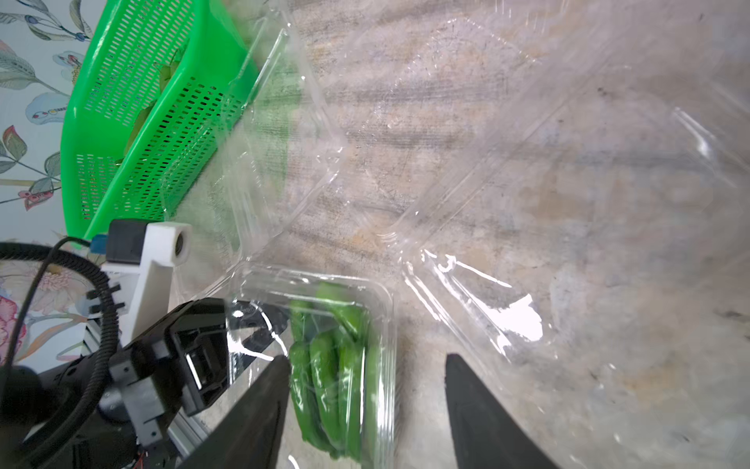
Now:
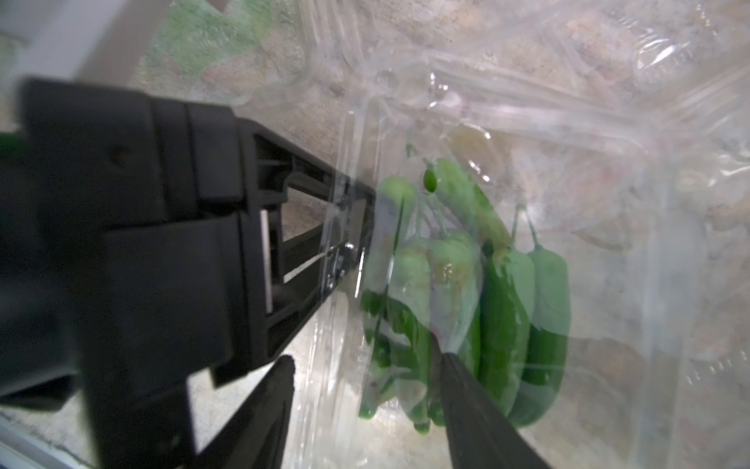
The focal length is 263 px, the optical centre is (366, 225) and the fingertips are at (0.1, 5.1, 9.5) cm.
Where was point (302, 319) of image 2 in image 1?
[224, 387]
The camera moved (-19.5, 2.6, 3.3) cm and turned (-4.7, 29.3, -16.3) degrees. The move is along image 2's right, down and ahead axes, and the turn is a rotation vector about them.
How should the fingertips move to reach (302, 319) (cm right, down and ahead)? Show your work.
In image 1: (224, 387)
Lens distortion: small
Without the rotation = (224, 387) rotated by (4.7, -29.3, 16.3) degrees = (-110, 358)
Parallax in x = -110 - 302 = -412 px
Pixels from centre = -110 - 366 = -476 px
Depth = (focal length × move right - pixels from centre × move ahead) / parallax = (263 × (-19.5) - (-476) × 3.3) / (-412) = (-5128.5 - (-1570.8)) / (-412) = -3557.7 / (-412) = 8.6 cm
Right of the camera ≈ -2.1 cm
Down from the camera ≈ 2.9 cm
From the fingertips = (right, down, depth) - fingertips = (-2.1, 2.9, 8.6) - (0.1, 5.1, 9.5) = (-2.2, -2.2, -0.9) cm
If I closed now, would that point be between the fingertips? no
